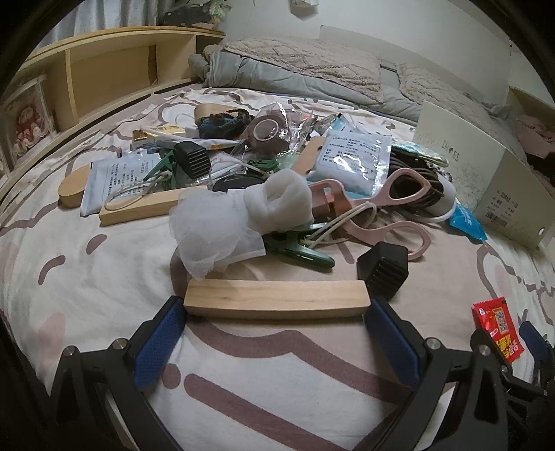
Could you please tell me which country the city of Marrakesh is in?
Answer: Marrakesh is in Morocco.
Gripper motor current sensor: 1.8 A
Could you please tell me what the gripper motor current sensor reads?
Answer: The gripper motor current sensor reads 1.8 A.
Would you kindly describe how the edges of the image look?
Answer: The corners of the image are dark, with a curved black border around the view.
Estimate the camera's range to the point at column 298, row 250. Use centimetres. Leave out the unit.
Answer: 13
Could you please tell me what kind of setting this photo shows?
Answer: Indoors, in what looks like a bedroom
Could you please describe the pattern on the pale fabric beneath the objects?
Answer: Brownish wavy stripes and spots
